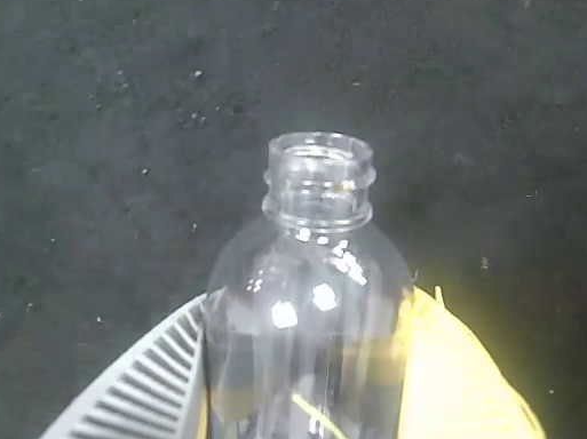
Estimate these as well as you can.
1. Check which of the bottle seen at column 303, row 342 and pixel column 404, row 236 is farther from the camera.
pixel column 404, row 236
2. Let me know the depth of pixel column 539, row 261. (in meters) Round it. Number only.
0.15
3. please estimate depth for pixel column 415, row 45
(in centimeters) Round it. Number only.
15
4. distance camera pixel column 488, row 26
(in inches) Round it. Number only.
6
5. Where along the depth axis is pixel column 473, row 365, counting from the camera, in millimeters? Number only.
101
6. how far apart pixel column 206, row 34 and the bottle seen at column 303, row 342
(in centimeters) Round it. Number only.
10
